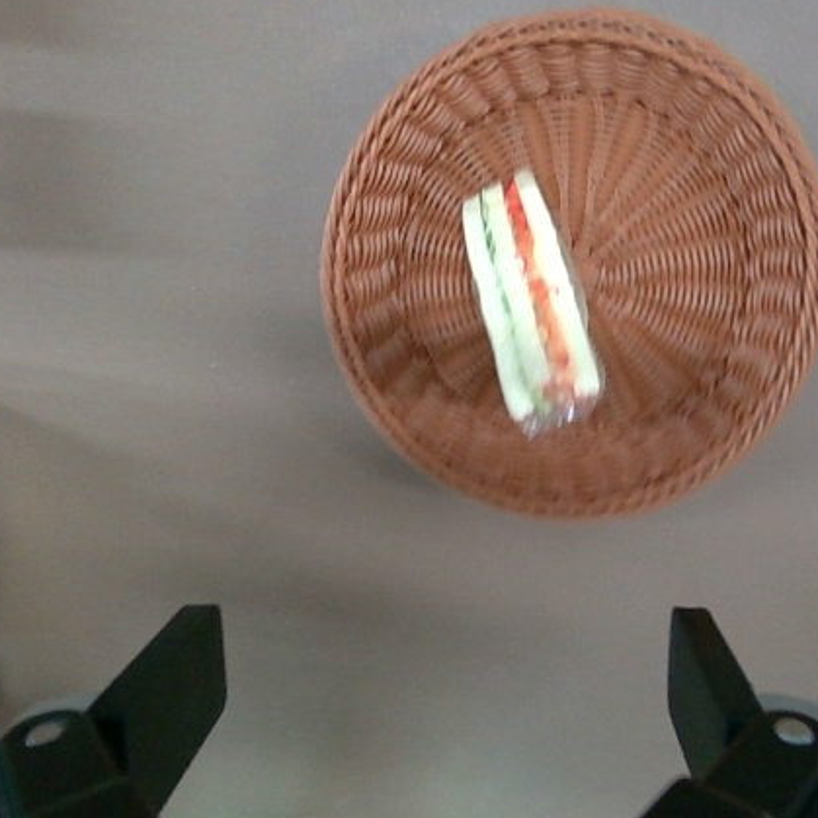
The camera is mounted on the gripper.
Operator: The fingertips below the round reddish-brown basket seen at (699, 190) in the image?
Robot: yes
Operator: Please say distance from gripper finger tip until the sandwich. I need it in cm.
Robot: 25.4
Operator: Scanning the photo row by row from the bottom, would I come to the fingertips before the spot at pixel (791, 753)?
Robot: no
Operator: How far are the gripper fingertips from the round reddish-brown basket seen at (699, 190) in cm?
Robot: 36.5
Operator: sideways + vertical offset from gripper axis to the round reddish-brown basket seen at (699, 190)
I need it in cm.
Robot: right by 13.1; up by 11.4
